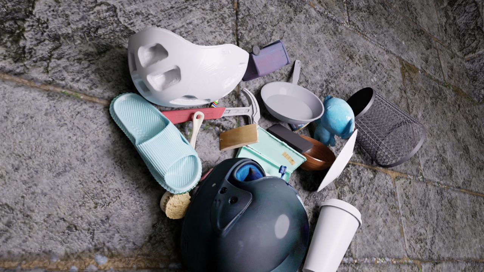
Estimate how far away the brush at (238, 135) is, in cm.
91.7
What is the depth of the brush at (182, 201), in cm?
80.9
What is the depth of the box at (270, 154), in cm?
97.5
